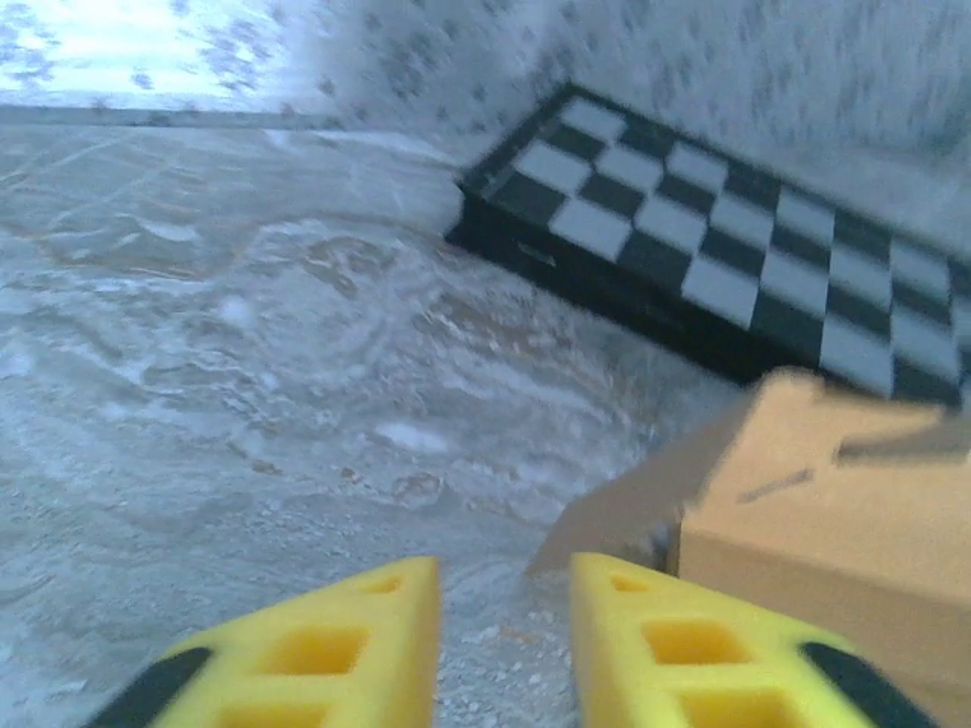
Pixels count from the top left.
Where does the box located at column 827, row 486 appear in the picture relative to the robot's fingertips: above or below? Above
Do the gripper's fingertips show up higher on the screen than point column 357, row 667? Yep
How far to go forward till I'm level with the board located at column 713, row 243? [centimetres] About 28.3 centimetres
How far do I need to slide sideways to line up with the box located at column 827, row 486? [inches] 2.7 inches right
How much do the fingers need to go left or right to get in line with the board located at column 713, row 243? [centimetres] 12.7 centimetres right
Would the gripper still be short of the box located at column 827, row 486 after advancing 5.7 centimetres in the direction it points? Nope
